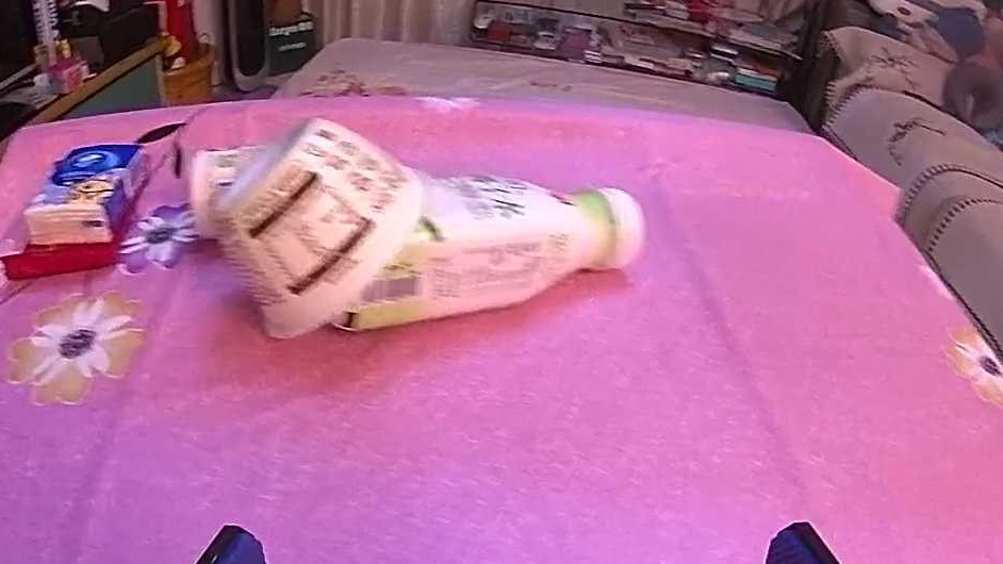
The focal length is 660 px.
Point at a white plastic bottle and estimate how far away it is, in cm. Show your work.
Position in the image: (504, 256)
Opposite edges: (471, 175), (493, 309)
Size in pixels = √((493 − 471)² + (309 − 175)²) = 136 px
True size ≈ 5.7 cm
Depth = focal length × true size ÷ size in pixels = 660 × 5.7 ÷ 136 = 27.7 cm
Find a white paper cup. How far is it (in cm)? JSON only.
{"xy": [312, 225], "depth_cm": 22.0}
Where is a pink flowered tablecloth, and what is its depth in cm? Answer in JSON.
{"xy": [514, 427], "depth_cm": 24.4}
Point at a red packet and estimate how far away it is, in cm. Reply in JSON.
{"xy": [56, 264], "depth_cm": 27.6}
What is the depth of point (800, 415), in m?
0.26
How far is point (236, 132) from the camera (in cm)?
36.6
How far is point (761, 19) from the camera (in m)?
2.29
